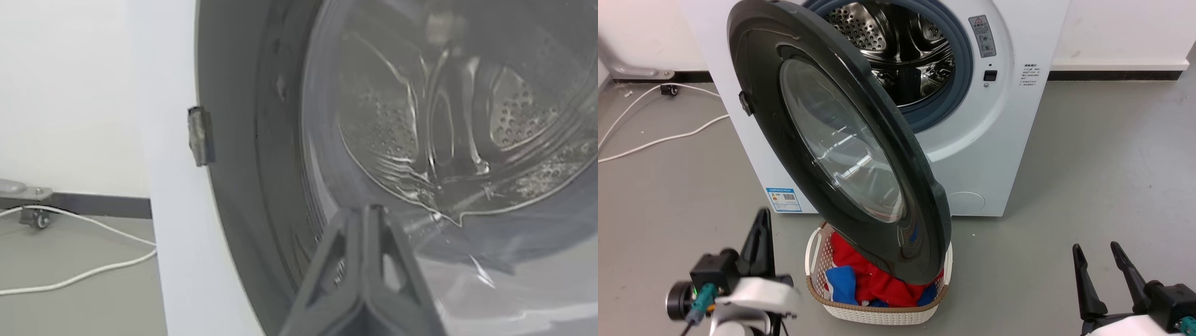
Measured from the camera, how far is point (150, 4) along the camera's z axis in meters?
0.439

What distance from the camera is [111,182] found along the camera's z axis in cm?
122.2

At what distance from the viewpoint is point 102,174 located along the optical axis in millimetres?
1217

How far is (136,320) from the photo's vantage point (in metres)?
0.939

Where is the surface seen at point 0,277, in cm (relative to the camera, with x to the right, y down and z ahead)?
(-54.7, 20.4, 106.4)

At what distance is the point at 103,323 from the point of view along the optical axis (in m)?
0.934

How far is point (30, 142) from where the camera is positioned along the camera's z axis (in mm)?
1211

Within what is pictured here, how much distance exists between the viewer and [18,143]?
121.5cm

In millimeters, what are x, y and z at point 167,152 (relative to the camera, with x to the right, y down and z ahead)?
(-114, -14, 490)

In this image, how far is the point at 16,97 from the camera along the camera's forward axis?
117.0cm

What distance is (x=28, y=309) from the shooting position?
97.7 centimetres
